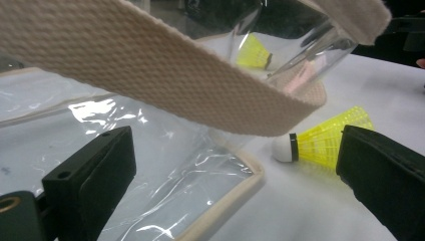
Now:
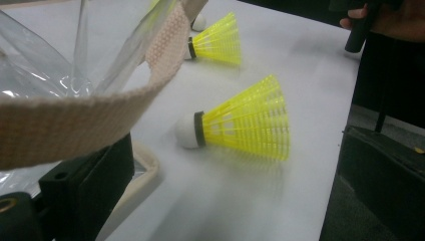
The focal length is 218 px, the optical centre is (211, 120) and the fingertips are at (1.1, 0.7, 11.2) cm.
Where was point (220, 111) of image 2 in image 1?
[311, 133]
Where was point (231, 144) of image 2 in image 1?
[320, 160]
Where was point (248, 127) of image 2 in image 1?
[338, 146]
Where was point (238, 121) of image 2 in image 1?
[329, 140]
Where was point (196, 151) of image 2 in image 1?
[288, 164]
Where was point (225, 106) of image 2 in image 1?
[315, 130]
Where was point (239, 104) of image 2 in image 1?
[330, 128]
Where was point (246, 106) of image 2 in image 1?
[336, 130]
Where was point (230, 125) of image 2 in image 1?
[321, 143]
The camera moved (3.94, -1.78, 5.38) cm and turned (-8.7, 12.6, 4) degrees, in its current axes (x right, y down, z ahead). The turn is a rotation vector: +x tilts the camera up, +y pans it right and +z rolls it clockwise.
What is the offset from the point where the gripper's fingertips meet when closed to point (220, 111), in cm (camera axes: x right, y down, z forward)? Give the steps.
Same point in image 1: (311, 133)
Lens distortion: small
Corrected for the turn = (311, 133) rotated by (8.7, -12.6, -4) degrees = (257, 95)
Disparity in x = 257 - 220 = 37 px
Pixels from centre = 257 - 211 = 46 px
Depth = (focal length * move right - pixels from centre * move ahead) / disparity = (218 * 3.94 - 46 * 5.38) / 37 = (858.92 - 247.48) / 37 = 611.44 / 37 = 16.5 cm
Right of the camera = (x - centre x) * depth / focal length = (220 - 211) * 16.5 / 218 = 0.7 cm
Down from the camera = (y - centre y) * depth / focal length = (111 - 120) * 16.5 / 218 = -0.7 cm
Offset = (right, down, depth) - fingertips = (0.7, -0.7, 16.5) - (1.1, 0.7, 11.2) = (-0.4, -1.4, 5.3) cm
Between the fingers? no
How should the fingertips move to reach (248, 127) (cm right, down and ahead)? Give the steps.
Same point in image 1: (338, 146)
Lens distortion: small
Corrected for the turn = (338, 146) rotated by (8.7, -12.6, -4) degrees = (280, 105)
Disparity in x = 280 - 248 = 32 px
Pixels from centre = 280 - 211 = 69 px
Depth = (focal length * move right - pixels from centre * move ahead) / disparity = (218 * 3.94 - 69 * 5.38) / 32 = (858.92 - 371.22) / 32 = 487.7 / 32 = 15.2 cm
Right of the camera = (x - centre x) * depth / focal length = (248 - 211) * 15.2 / 218 = 2.6 cm
Down from the camera = (y - centre y) * depth / focal length = (127 - 120) * 15.2 / 218 = 0.5 cm
Offset = (right, down, depth) - fingertips = (2.6, 0.5, 15.2) - (1.1, 0.7, 11.2) = (1.5, -0.2, 4.0) cm
Between the fingers? no
